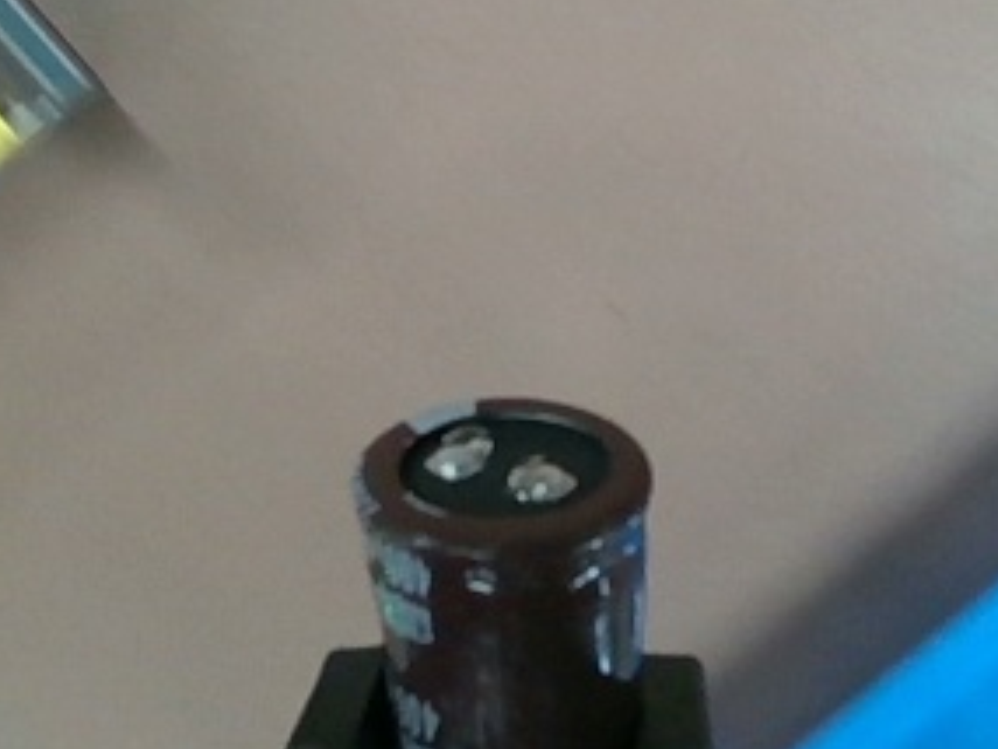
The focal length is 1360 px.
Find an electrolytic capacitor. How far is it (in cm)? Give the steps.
Pixel: (506, 589)
Opposite edges: (393, 708), (639, 708)
Apparent size = 639 - 393 = 246 px
Real size ≈ 2.5 cm
Depth = focal length × real size / apparent size = 1360 × 2.5 / 246 = 13.8 cm
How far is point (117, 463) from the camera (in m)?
0.329
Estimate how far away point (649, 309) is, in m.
0.319
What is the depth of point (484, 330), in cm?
32.0
